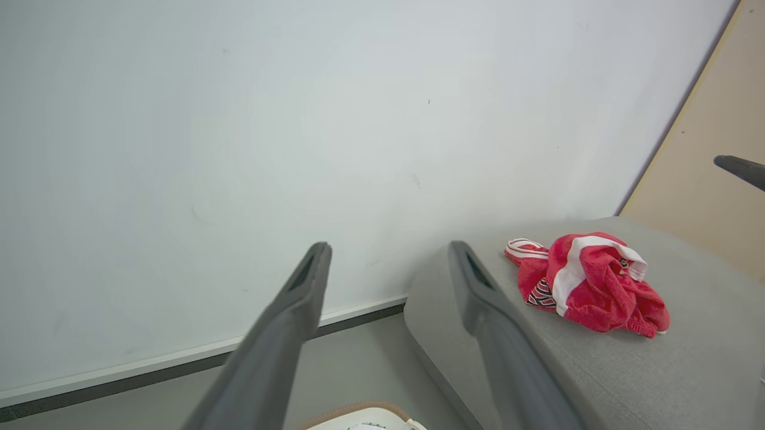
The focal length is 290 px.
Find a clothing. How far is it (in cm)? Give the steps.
Pixel: (580, 276)
Edge pixels: (573, 321), (608, 235)
Size in pixels = sqrt((608 - 573)**2 + (321 - 235)**2) = 93 px
Real size ~ 14.8 cm
Depth = focal length * real size / size in pixels = 290 * 14.8 / 93 = 46.2 cm
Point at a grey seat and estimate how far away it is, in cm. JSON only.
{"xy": [673, 381], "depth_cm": 38.5}
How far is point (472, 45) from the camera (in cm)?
56.1
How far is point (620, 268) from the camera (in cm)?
42.7
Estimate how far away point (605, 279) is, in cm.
41.3
